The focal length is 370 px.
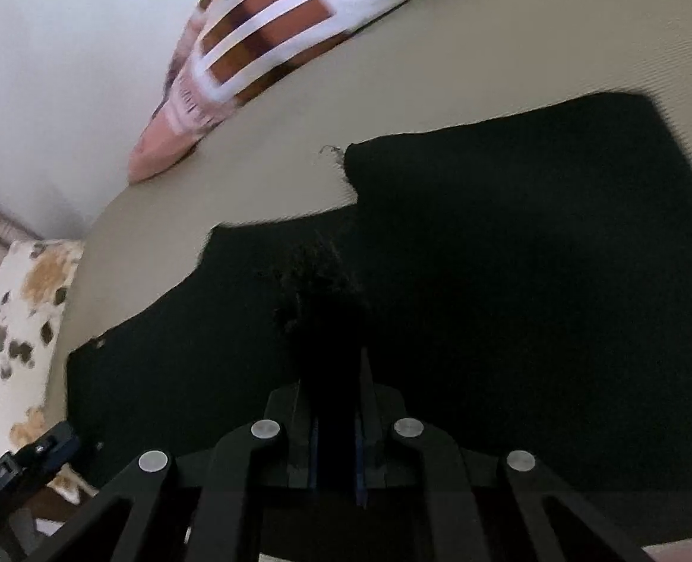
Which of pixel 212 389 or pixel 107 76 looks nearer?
pixel 212 389

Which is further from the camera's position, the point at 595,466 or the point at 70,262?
the point at 70,262

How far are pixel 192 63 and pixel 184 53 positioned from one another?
0.19m

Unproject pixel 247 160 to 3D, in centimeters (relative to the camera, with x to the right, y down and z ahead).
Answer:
(-10.3, -12.5, 36.0)

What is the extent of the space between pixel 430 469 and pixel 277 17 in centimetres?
43.6

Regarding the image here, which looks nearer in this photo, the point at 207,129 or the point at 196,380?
the point at 196,380

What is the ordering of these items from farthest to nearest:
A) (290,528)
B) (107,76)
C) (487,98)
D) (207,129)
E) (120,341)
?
1. (107,76)
2. (207,129)
3. (120,341)
4. (487,98)
5. (290,528)

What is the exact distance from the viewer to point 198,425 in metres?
0.22

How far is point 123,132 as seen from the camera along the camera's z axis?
66.6 centimetres

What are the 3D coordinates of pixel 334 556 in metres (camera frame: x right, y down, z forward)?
(-0.005, 0.132, 0.140)

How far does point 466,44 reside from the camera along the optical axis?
24.6cm

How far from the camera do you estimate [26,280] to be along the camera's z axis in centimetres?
67.1

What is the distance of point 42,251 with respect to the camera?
730 millimetres

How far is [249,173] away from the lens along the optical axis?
34.5 cm

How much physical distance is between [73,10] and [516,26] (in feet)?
2.39

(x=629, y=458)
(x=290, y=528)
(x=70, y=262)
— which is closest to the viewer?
(x=629, y=458)

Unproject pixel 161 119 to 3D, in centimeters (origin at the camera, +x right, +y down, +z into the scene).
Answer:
(-26.2, -22.6, 43.9)

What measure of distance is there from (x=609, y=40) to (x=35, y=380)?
1028 mm

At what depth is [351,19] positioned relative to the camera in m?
0.33

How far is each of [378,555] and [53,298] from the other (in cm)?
87.0

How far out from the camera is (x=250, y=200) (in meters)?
0.32

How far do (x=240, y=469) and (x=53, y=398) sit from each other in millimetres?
701

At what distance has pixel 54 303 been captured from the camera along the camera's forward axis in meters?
0.65
